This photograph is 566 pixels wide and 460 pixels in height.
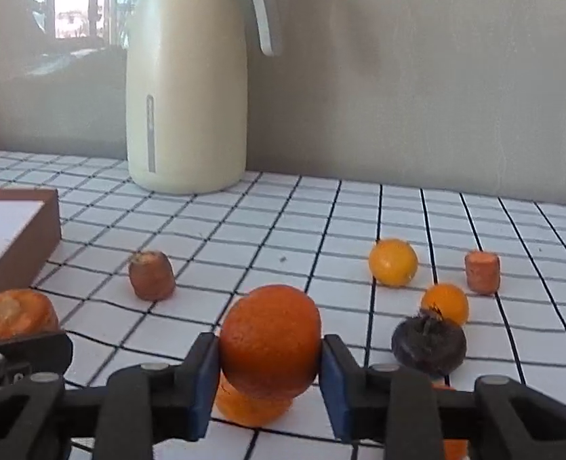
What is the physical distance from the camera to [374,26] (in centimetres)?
54.8

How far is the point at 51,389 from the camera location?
0.082 m

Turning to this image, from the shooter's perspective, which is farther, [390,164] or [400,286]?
[390,164]

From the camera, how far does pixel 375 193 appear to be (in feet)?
1.809

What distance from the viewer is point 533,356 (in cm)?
28.2

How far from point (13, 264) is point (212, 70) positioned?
0.278m

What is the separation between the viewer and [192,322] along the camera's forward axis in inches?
12.22

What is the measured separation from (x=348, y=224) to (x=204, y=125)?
174 mm

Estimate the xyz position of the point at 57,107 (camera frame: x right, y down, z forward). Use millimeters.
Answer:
(-327, -178, 670)

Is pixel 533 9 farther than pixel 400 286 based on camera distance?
Yes

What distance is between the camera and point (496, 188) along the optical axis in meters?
0.584

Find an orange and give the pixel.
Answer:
(270, 340)

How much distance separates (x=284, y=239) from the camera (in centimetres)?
43.0

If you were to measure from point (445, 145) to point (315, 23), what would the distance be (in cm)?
21.1

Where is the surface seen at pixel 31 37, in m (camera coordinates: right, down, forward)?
(-0.369, -0.283, 0.640)

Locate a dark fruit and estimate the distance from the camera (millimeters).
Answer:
(428, 344), 261 millimeters

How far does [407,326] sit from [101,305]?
0.643 feet

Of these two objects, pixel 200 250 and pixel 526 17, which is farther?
pixel 526 17

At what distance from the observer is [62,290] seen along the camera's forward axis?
33.5 cm
